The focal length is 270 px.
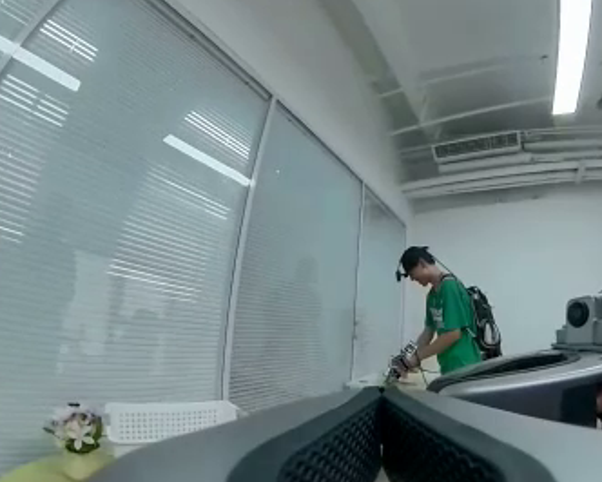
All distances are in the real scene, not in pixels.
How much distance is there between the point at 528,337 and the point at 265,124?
10.063 ft

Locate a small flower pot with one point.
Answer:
(75, 428)

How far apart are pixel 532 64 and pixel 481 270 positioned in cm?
221.2

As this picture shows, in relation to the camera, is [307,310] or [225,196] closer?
[225,196]

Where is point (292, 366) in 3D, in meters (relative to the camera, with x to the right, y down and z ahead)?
(-0.067, 0.695, 1.459)

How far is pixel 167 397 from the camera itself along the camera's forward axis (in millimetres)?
963

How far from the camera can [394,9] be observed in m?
1.72

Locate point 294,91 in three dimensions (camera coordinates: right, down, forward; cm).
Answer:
(-7.6, -96.7, 169.8)

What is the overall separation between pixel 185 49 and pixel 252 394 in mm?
1622

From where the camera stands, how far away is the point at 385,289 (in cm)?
245.5

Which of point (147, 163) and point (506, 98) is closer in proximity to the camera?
point (147, 163)

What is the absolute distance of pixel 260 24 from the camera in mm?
1467

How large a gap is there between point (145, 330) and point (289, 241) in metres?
0.85

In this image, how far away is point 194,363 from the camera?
1.08 metres

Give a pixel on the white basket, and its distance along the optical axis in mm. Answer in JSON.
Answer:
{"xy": [171, 419], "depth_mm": 695}

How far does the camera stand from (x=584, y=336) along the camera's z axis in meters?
0.10

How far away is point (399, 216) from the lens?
2.90 meters

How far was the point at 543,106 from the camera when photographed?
1960 millimetres
